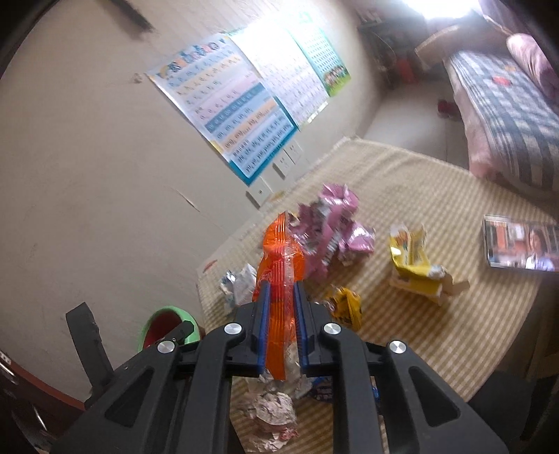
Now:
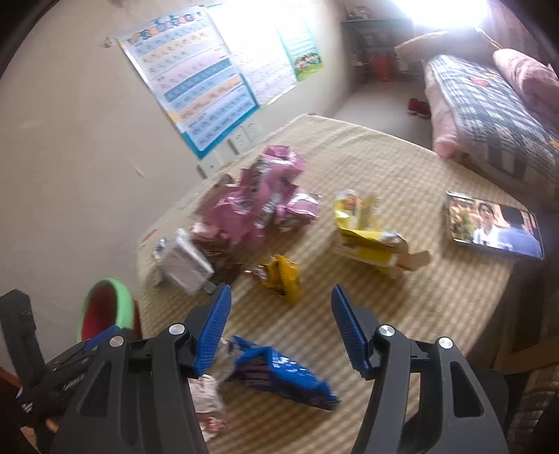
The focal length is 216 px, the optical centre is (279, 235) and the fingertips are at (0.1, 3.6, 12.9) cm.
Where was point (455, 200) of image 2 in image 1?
[491, 225]
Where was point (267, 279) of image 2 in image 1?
[334, 310]
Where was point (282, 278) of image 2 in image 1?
[349, 310]
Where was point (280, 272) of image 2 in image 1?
[348, 305]
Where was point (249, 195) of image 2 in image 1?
[314, 235]
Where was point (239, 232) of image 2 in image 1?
[307, 269]
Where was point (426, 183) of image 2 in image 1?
[465, 208]
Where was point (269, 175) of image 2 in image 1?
[330, 216]
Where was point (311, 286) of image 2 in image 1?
[371, 313]
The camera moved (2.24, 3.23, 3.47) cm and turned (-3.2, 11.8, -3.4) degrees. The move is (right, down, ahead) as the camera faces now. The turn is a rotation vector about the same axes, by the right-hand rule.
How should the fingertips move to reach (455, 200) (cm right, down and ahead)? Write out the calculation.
Same point in image 1: (491, 225)
Lens distortion: too large to triangulate
Estimated depth ~ 19.3 cm
Right of the camera ~ 21.3 cm
Down from the camera ~ -4.2 cm
Offset = (right, down, depth) - fingertips = (21.3, -4.2, 19.3) - (0.1, 3.6, 12.9) = (21.2, -7.8, 6.4) cm
Would the fingertips close on that exact spot? no
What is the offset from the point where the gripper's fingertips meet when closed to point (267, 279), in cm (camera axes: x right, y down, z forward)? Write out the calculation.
Same point in image 1: (334, 310)
Lens distortion: too large to triangulate
Estimated depth ~ 21.4 cm
Right of the camera = (x - centre x) * depth / focal length = (267 - 279) * 21.4 / 216 = -1.2 cm
Down from the camera = (y - centre y) * depth / focal length = (279 - 235) * 21.4 / 216 = 4.4 cm
Offset = (right, down, depth) - fingertips = (-1.2, 4.4, 21.4) - (0.1, 3.6, 12.9) = (-1.3, 0.8, 8.5) cm
Would the fingertips close on that exact spot? no
